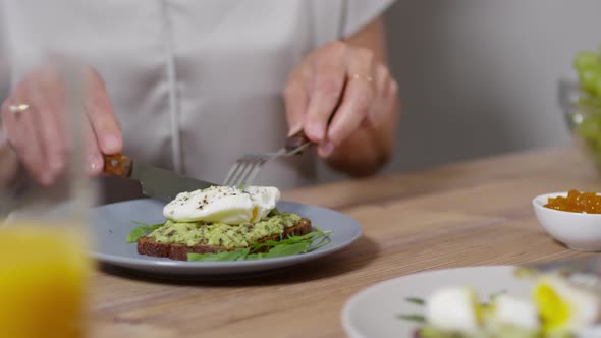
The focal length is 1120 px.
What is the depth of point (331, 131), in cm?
107.9
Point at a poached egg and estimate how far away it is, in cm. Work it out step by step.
Position in the image: (223, 205)
Endpoints: (163, 210), (278, 200)
Apparent span = √((278 - 163)² + (210 - 200)²) = 115 px
True span ≈ 8.6 cm
Distance from the camera = focal length × true span / apparent span = 1120 × 8.6 / 115 = 83.8 cm
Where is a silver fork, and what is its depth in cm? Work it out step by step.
Position in the image: (260, 159)
Endpoints: (223, 182), (306, 136)
Apparent span = √((306 - 223)² + (182 - 136)²) = 95 px
True span ≈ 8.1 cm
Distance from the camera = focal length × true span / apparent span = 1120 × 8.1 / 95 = 95.5 cm
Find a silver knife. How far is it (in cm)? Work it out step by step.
Position in the image: (152, 177)
Endpoints: (104, 163), (217, 184)
Apparent span = √((217 - 104)² + (184 - 163)²) = 115 px
True span ≈ 9.6 cm
Distance from the camera = focal length × true span / apparent span = 1120 × 9.6 / 115 = 93.5 cm
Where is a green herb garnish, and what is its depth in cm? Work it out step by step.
Position in the image: (142, 231)
Endpoints: (127, 238), (163, 223)
Apparent span = √((163 - 127)² + (238 - 223)²) = 39 px
True span ≈ 3.0 cm
Distance from the camera = focal length × true span / apparent span = 1120 × 3.0 / 39 = 86.2 cm
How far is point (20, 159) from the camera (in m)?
0.608
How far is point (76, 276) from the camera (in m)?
0.622
